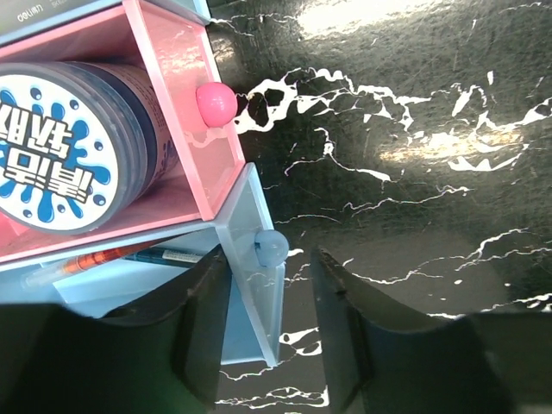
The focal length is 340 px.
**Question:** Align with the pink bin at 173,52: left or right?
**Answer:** Left.

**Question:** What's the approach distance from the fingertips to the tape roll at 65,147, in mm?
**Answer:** 12 millimetres.

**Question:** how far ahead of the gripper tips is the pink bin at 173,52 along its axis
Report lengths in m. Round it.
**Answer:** 0.04 metres.

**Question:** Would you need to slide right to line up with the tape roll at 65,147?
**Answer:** No.

